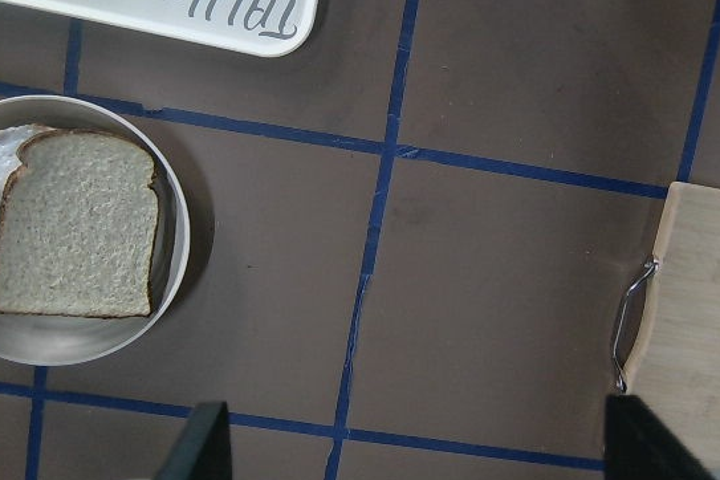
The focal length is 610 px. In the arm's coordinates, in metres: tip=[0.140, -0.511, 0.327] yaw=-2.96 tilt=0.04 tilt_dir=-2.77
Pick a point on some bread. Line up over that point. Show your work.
Bread: at (74, 241)
Spot straight below the gripper: (368, 228)
Offset right in the picture ~ -0.217 m
Offset up in the picture ~ 0.000 m
Picture right, in the arm's axes = (cos(yaw), sin(yaw)) = (cos(-2.96), sin(-2.96)) = (-0.984, -0.181)
Picture up, in the arm's axes = (-sin(yaw), cos(yaw)) = (0.181, -0.984)
Move = offset right * picture right + offset up * picture up = -0.217 * (-0.984, -0.181) + 0.000 * (0.181, -0.984) = (0.214, 0.039) m
New position = tip + move = (0.140, -0.511) + (0.214, 0.039) = (0.354, -0.472) m
Distance to move = sqrt(0.214**2 + 0.039**2) = 0.218 m
Lined up before the move (within 0.02 m)? 0.218 >= 0.02, so no
